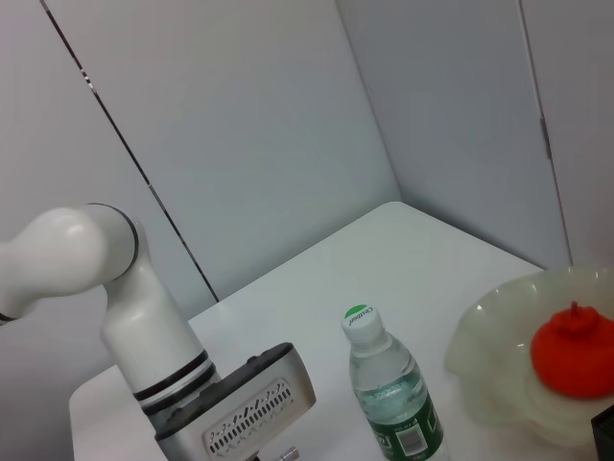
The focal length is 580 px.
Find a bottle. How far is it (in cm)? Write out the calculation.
Pixel: (386, 389)
Endpoints: (358, 401), (421, 375)
Size in pixels = sqrt((421 - 358)**2 + (401 - 375)**2) = 68 px
Physical size ~ 5.8 cm
Distance from the camera = focal length * physical size / size in pixels = 580 * 5.8 / 68 = 49.5 cm
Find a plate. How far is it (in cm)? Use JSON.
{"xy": [489, 360], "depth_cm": 58.8}
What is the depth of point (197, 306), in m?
0.93
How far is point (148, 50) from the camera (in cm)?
77.7
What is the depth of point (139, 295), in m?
0.43
